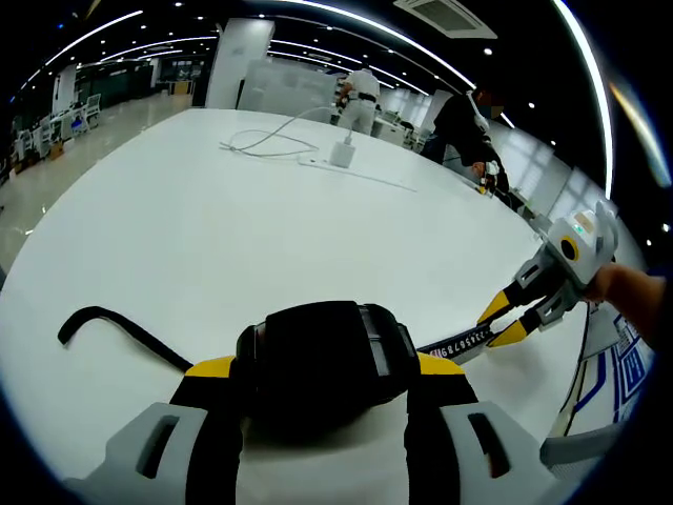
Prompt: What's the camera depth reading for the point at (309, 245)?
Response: Depth: 23.6 centimetres.

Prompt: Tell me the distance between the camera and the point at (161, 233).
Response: Looks like 18.1 centimetres.

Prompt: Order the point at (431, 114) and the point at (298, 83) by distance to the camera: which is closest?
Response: I'd say the point at (298, 83).

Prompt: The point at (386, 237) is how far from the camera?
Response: 29.9 centimetres, roughly.

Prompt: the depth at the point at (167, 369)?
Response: I'd say 10.2 centimetres.

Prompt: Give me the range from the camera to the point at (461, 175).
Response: Somewhere near 122.8 centimetres.

